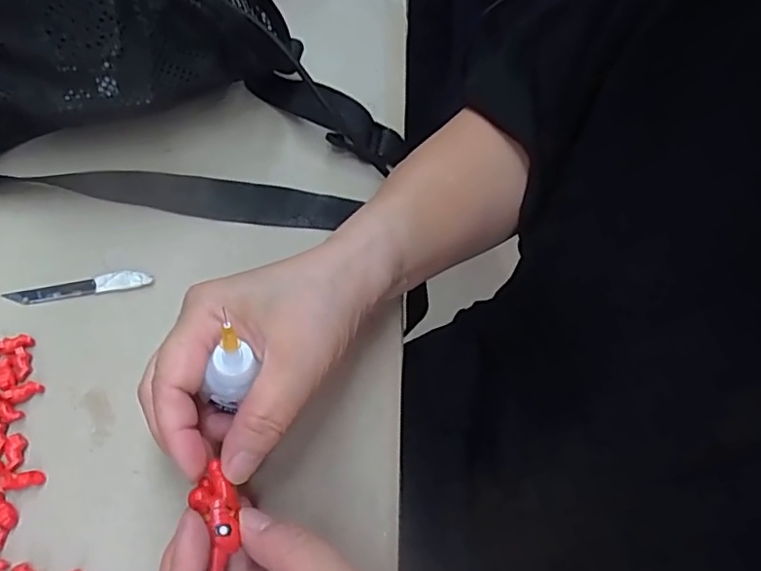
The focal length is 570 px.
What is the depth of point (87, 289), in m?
0.322
